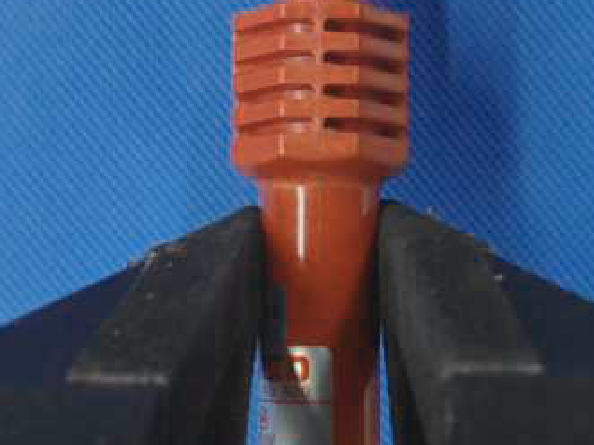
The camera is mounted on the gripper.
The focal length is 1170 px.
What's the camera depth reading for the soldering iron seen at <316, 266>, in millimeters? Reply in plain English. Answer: Roughly 154 millimeters from the viewpoint.
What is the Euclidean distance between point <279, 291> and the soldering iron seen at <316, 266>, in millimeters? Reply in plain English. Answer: That's roughly 6 millimeters.
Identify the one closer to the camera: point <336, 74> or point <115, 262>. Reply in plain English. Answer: Point <336, 74> is closer.
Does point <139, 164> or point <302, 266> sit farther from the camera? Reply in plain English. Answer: The farther one is point <139, 164>.
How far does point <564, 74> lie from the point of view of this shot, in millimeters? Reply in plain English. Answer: That's 175 millimeters.
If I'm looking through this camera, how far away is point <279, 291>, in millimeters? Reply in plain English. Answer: Close to 155 millimeters.
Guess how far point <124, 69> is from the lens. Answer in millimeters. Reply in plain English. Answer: It's roughly 181 millimeters from the lens.
